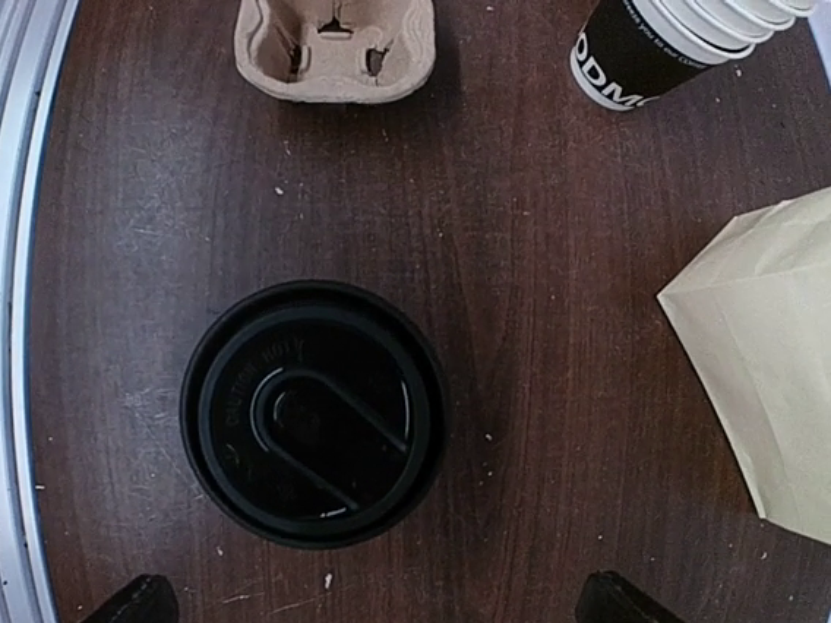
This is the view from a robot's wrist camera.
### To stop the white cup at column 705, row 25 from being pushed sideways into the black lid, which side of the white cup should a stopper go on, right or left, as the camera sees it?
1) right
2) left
2) left

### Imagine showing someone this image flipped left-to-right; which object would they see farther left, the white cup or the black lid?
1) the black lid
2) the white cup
2) the white cup

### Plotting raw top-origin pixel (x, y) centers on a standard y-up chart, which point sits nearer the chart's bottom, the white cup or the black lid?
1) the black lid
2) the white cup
2) the white cup

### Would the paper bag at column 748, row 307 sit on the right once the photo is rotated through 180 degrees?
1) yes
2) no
2) no

